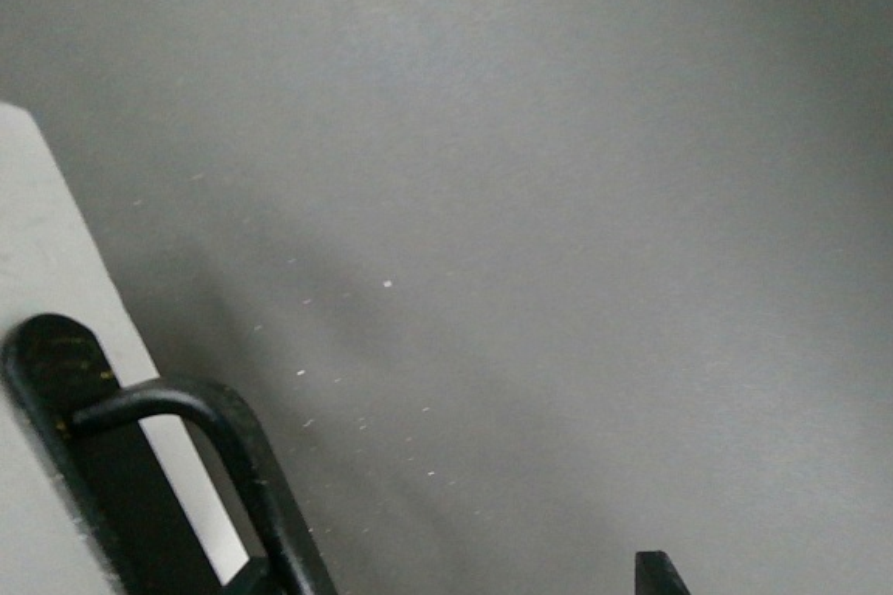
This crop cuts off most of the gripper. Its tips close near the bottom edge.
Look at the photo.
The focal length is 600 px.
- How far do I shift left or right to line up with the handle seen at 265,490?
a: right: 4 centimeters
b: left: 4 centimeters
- b
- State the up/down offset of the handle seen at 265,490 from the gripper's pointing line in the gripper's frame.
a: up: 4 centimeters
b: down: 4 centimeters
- a
